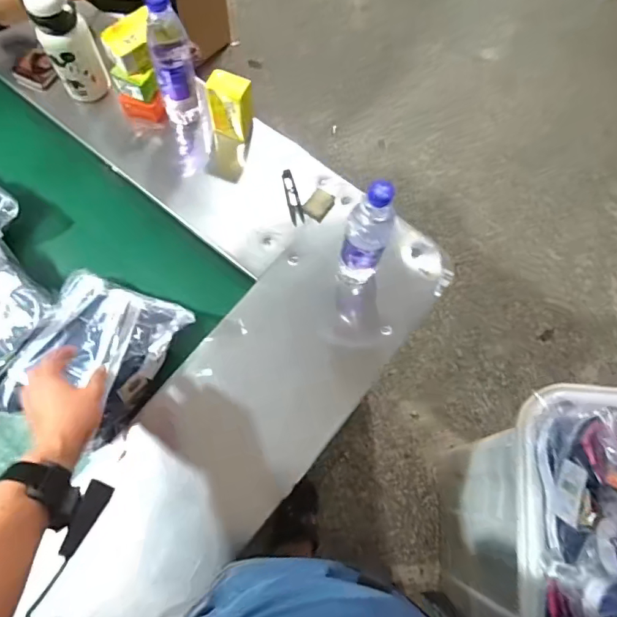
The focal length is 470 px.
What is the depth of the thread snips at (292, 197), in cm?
80.8
